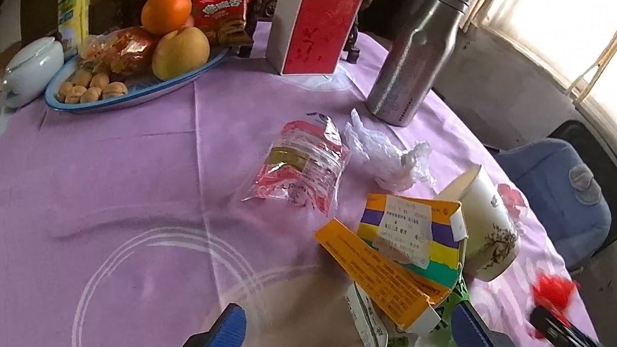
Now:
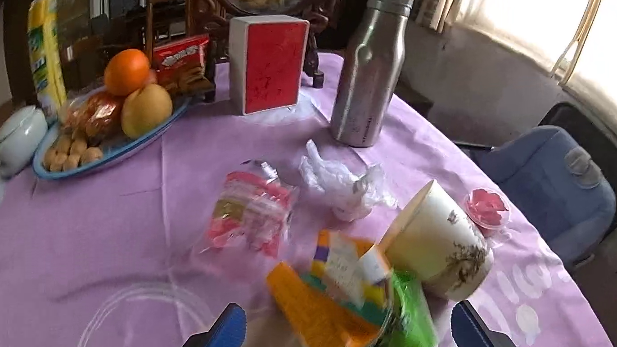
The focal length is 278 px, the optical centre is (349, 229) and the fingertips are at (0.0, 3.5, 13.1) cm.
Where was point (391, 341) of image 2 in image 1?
[447, 306]
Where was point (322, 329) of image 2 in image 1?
[390, 286]
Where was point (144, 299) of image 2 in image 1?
[170, 246]
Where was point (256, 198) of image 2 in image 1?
[319, 150]
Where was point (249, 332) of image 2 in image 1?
[294, 289]
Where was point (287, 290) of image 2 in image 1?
[345, 246]
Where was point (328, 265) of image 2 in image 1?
[382, 228]
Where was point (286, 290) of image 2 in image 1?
[344, 246]
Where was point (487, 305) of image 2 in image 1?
[504, 290]
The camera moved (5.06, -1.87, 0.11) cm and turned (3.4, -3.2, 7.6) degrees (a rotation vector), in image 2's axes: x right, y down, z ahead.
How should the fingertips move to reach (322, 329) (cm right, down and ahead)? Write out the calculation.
In image 1: (390, 286)
Lens distortion: small
Without the rotation = (390, 286) rotated by (-3.4, 3.2, -7.6) degrees = (415, 297)
Parallax in x = 415 - 322 = 93 px
Pixels from centre = 415 - 349 = 66 px
Depth = (focal length * move right - pixels from centre * move ahead) / parallax = (278 * 5.06 - 66 * 0.11) / 93 = (1406.68 - 7.26) / 93 = 1399.42 / 93 = 15.0 cm
Right of the camera: about -1.6 cm
Down from the camera: about 5.7 cm
From the fingertips = (right, down, depth) - fingertips = (-1.6, 5.7, 15.0) - (0.0, 3.5, 13.1) = (-1.6, 2.2, 1.9) cm
Between the fingers? no
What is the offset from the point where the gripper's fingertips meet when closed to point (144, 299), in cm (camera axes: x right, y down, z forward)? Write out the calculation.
In image 1: (170, 246)
Lens distortion: too large to triangulate
Estimated depth: about 17.5 cm
Right of the camera: about -16.7 cm
Down from the camera: about 5.7 cm
From the fingertips = (right, down, depth) - fingertips = (-16.7, 5.7, 17.5) - (0.0, 3.5, 13.1) = (-16.7, 2.2, 4.4) cm
Between the fingers? no
